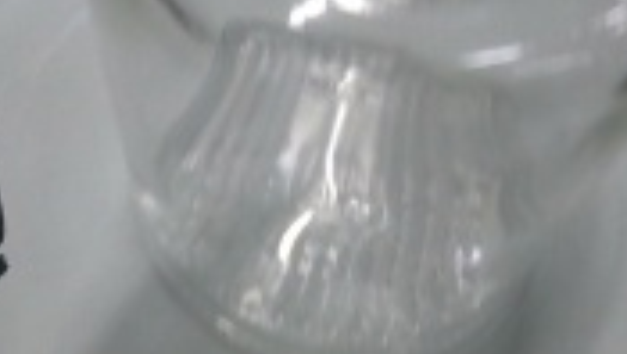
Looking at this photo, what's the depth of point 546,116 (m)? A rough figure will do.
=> About 0.16 m
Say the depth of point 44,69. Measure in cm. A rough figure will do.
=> About 16 cm
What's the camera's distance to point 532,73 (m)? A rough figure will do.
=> About 0.17 m
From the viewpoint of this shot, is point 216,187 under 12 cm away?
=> No
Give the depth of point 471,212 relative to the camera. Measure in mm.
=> About 149 mm
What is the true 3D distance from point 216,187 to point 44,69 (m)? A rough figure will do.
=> About 0.04 m
